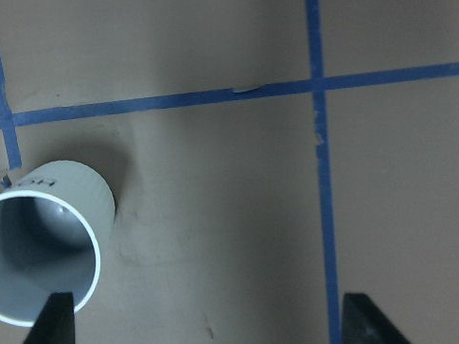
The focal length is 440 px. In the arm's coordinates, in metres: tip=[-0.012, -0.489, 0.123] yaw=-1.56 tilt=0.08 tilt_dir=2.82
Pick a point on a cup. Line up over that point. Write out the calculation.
Cup: pixel (32, 243)
Spot straight below the gripper: (195, 193)
Error right in the image ≈ -0.109 m
Error up in the image ≈ -0.031 m
Image right, in the arm's axes = (cos(yaw), sin(yaw)) = (cos(-1.56), sin(-1.56)) = (0.011, -1.000)
Image up, in the arm's axes = (-sin(yaw), cos(yaw)) = (1.000, 0.011)
Move = error right · image right + error up · image up = -0.109 · (0.011, -1.000) + (-0.031) · (1.000, 0.011) = (-0.032, 0.109) m
Target = tip + move = (-0.012, -0.489) + (-0.032, 0.109) = (-0.044, -0.380) m
Length of the move = √((-0.032)² + 0.109²) = 0.114 m
Already lined up (within 0.02 m)? 0.114 ≥ 0.02, so no
